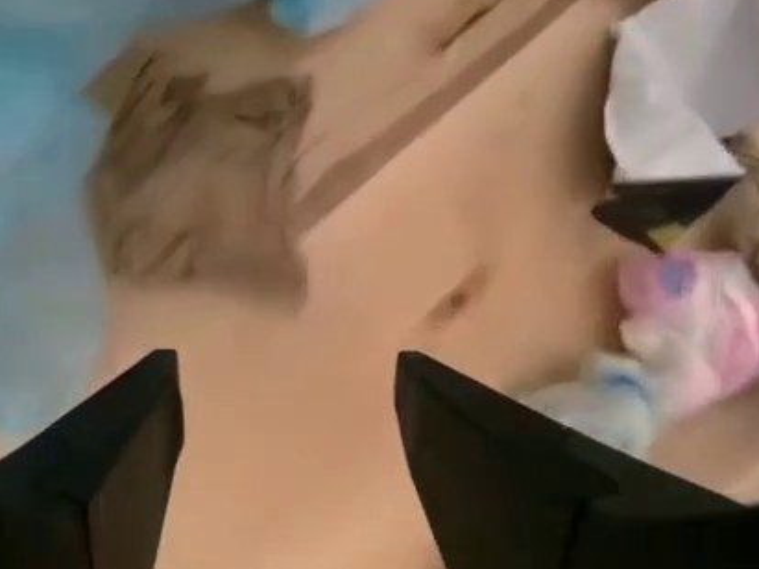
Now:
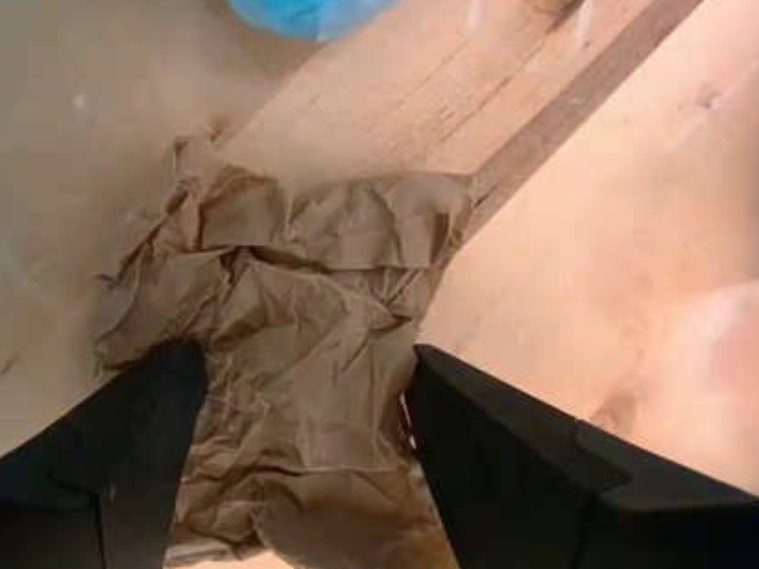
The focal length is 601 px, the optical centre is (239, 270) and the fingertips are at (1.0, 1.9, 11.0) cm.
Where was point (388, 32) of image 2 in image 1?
[344, 49]
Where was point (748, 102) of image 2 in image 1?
[548, 110]
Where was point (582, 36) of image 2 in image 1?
[452, 59]
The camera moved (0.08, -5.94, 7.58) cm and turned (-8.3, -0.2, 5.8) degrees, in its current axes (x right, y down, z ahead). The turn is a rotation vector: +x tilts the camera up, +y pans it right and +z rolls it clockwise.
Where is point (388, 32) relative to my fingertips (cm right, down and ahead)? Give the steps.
In image 1: (344, 49)
Lens distortion: small
With the camera's turn undone = (344, 49) rotated by (8.3, 0.2, -5.8) degrees = (324, -67)
Shift in y = -67 - 32 = -99 px
Pixels from centre = -67 - 270 = -337 px
Depth = (focal length * move down - pixels from centre * move ahead) / shift = (601 * (-5.94) - (-337) * 7.58) / (-99) = (-3569.94 - (-2554.46)) / (-99) = -1015.48 / (-99) = 10.3 cm
Right of the camera = (x - centre x) * depth / focal length = (388 - 239) * 10.3 / 601 = 2.6 cm
Down from the camera = (y - centre y) * depth / focal length = (32 - 270) * 10.3 / 601 = -4.1 cm
From the fingertips = (right, down, depth) - fingertips = (2.6, -4.1, 10.3) - (1.0, 1.9, 11.0) = (1.6, -6.0, -0.7) cm
Between the fingers? no
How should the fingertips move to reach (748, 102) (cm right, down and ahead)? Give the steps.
In image 1: (548, 110)
Lens distortion: small
With the camera's turn undone = (548, 110) rotated by (8.3, 0.2, -5.8) degrees = (545, -21)
Shift in x = 545 - 748 = -203 px
Pixels from centre = 545 - 239 = 306 px
Depth = (focal length * move right - pixels from centre * move ahead) / shift = (601 * 0.08 - 306 * 7.58) / (-203) = (48.08 - 2319.48) / (-203) = -2271.4 / (-203) = 11.2 cm
Right of the camera = (x - centre x) * depth / focal length = (748 - 239) * 11.2 / 601 = 9.5 cm
Down from the camera = (y - centre y) * depth / focal length = (102 - 270) * 11.2 / 601 = -3.1 cm
From the fingertips = (right, down, depth) - fingertips = (9.5, -3.1, 11.2) - (1.0, 1.9, 11.0) = (8.5, -5.0, 0.2) cm
Between the fingers? no
